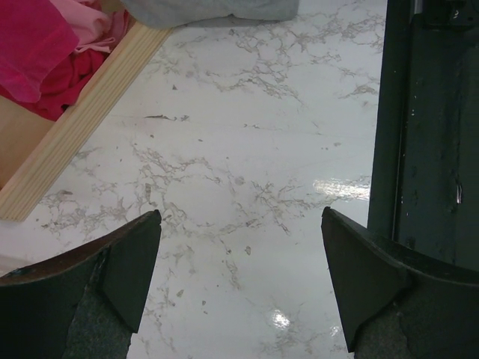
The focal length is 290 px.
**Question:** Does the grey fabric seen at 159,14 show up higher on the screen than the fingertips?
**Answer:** Yes.

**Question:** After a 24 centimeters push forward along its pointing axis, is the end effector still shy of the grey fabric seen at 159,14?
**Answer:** Yes

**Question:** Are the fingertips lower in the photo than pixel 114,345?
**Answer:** No.

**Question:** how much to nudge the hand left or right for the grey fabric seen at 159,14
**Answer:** Best guess: 12.8 centimeters left.

